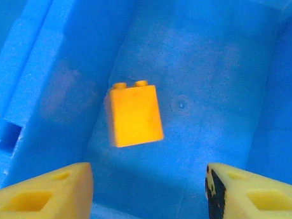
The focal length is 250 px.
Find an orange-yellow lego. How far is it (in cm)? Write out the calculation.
Location: (134, 114)
Opposite edges: (128, 87), (138, 144)
Span in pixels = √((138 − 128)² + (144 − 87)²) = 58 px
Real span ≈ 4.0 cm
Depth = focal length × real span ÷ span in pixels = 250 × 4.0 ÷ 58 = 17.2 cm
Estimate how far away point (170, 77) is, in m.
0.21
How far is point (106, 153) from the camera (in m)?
0.20
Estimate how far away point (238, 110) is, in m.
0.20
